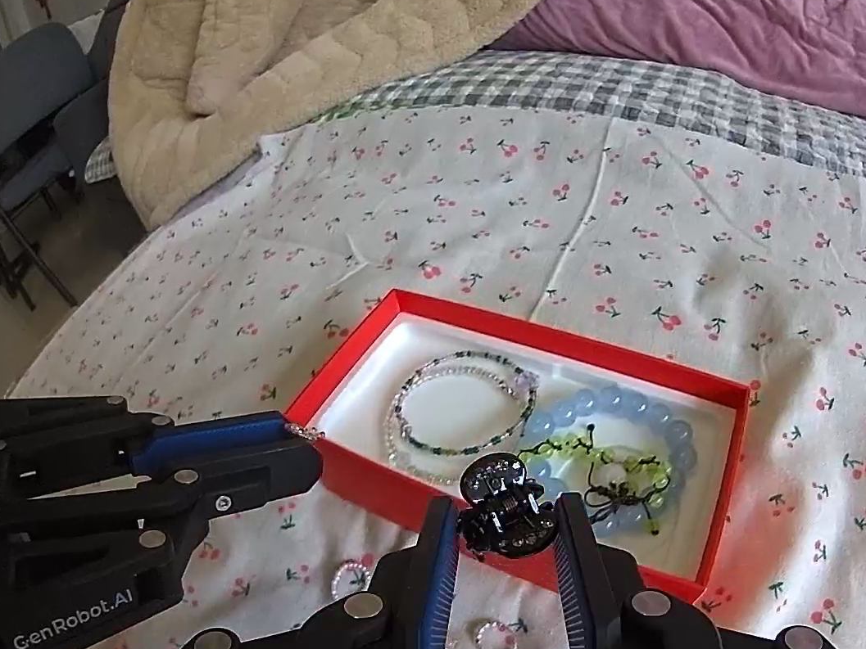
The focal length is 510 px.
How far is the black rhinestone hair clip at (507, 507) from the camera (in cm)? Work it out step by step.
Actual span ≈ 2.5 cm
Edge pixels: (507, 452), (507, 556)
Apparent span = 556 - 452 = 104 px
Distance = focal length × actual span / apparent span = 510 × 2.5 / 104 = 12.3 cm
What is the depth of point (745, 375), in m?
0.25
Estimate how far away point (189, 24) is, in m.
0.54
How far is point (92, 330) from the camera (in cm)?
37.3
